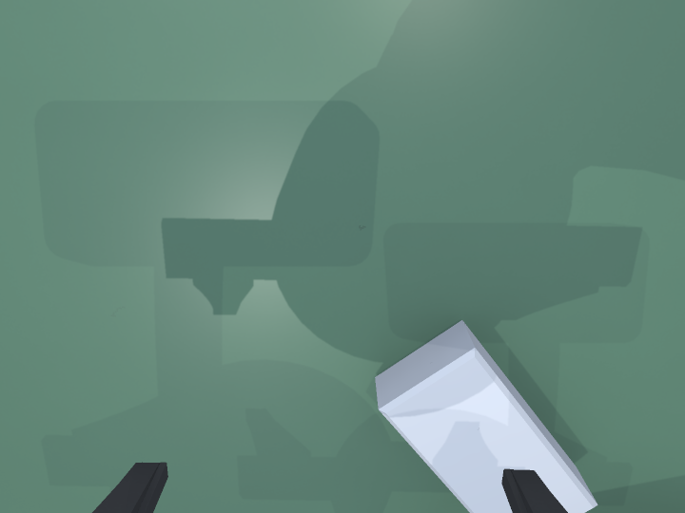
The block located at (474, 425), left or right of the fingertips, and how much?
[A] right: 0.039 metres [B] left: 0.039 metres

[A]

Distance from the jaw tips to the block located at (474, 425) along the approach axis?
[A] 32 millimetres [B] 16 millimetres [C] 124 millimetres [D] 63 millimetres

[A]

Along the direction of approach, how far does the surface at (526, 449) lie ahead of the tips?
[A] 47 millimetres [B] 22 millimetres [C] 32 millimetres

[C]

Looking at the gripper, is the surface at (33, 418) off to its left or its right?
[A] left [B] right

[A]

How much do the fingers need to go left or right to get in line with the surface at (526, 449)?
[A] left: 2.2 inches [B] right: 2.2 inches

[B]

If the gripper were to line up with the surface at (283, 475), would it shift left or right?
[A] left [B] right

[A]

